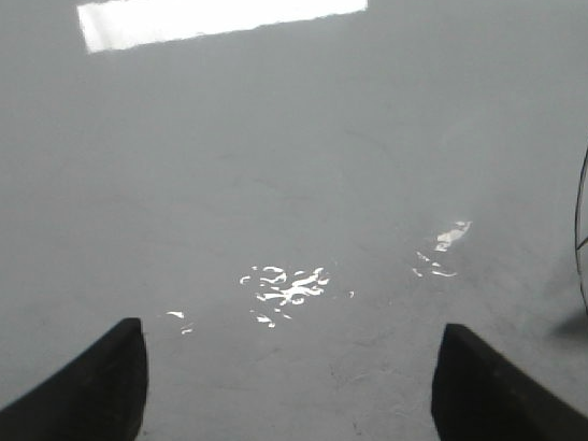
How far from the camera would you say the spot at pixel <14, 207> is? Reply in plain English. In camera coordinates, the spot at pixel <14, 207> has a depth of 18.7 cm.
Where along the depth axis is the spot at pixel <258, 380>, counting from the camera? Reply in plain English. The photo places the spot at pixel <258, 380> at a depth of 20.5 cm.
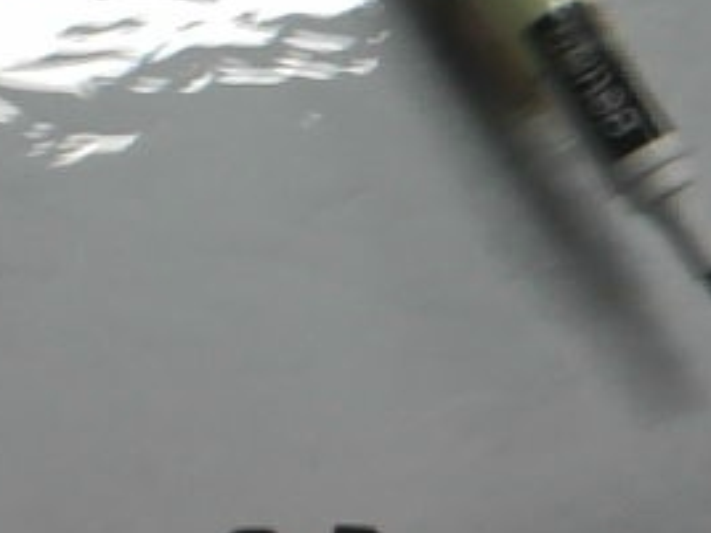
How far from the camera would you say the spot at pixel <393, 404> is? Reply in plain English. In camera coordinates, the spot at pixel <393, 404> has a depth of 22.0 cm.
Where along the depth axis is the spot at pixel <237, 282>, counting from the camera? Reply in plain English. The photo places the spot at pixel <237, 282> at a depth of 22.1 cm.
